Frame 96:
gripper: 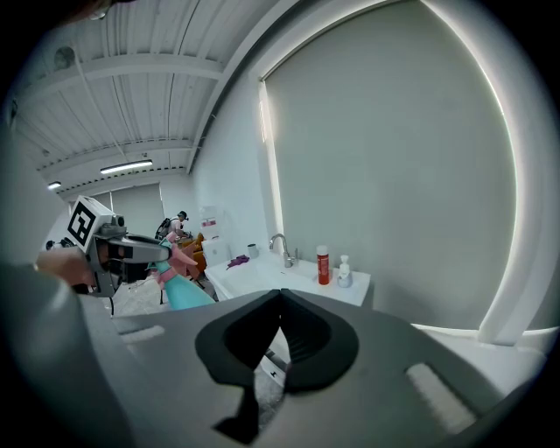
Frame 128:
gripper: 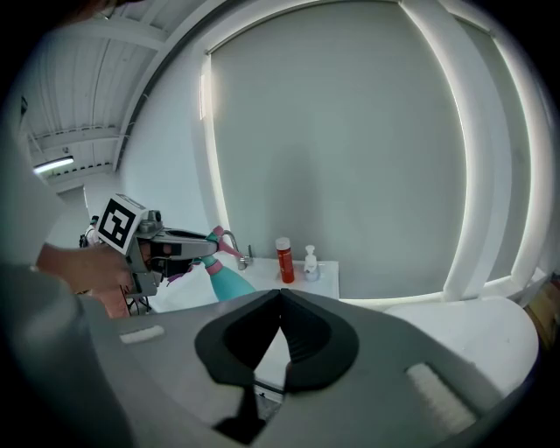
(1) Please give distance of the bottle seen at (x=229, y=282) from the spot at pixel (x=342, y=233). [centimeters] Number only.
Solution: 62.2
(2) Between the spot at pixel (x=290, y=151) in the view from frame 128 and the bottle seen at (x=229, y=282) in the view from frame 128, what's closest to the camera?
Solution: bottle seen at (x=229, y=282) in the view from frame 128
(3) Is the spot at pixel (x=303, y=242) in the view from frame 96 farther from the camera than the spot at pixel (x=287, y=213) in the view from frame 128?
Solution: yes
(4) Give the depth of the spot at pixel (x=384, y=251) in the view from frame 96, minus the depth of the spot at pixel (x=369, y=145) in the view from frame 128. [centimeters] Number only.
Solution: 11.2
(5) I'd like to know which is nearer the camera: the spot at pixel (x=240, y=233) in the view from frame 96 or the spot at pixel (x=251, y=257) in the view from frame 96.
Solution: spot at pixel (x=251, y=257) in the view from frame 96
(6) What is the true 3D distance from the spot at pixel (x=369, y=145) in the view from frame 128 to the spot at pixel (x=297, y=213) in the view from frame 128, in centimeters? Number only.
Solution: 51.2
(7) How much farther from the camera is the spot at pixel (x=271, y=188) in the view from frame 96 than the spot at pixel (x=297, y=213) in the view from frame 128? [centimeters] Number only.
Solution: 40.3
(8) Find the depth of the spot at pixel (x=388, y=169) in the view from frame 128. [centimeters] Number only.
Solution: 50.5
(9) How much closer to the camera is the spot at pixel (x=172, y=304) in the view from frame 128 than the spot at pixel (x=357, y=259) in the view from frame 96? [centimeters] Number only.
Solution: 24.0
